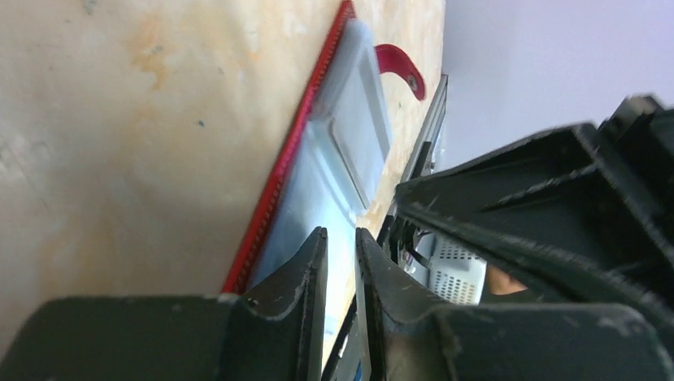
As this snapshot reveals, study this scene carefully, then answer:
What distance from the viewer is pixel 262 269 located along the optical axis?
123 mm

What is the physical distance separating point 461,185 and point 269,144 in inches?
3.43

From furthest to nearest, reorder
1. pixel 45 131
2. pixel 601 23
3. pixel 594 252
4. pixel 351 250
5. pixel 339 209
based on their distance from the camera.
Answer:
pixel 601 23 → pixel 351 250 → pixel 339 209 → pixel 594 252 → pixel 45 131

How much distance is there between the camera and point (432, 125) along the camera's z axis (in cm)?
55.2

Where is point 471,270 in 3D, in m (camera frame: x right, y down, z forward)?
(0.271, 0.162, 0.701)

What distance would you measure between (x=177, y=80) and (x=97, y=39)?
0.02 metres

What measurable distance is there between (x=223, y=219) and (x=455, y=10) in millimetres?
599

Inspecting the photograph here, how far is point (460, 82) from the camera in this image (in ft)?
2.11

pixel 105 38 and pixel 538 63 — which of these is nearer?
pixel 105 38

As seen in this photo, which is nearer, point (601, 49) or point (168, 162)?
point (168, 162)

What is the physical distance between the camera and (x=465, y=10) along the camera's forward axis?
22.34 inches

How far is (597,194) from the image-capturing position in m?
0.14

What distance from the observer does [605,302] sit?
12.1cm

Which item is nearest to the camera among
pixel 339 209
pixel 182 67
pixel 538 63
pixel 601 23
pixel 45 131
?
pixel 45 131

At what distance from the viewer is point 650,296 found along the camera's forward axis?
0.362 ft

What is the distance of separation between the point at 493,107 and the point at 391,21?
46.8 cm

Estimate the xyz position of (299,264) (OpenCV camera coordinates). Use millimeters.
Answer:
(-11, 21, 100)

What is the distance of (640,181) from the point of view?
129mm

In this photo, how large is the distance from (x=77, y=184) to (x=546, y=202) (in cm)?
15.9

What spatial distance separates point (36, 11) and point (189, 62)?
0.03 m

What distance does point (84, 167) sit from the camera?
0.07m

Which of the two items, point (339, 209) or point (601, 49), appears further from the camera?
point (601, 49)

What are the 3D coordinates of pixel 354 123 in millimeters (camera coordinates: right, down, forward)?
(8, -32, 169)
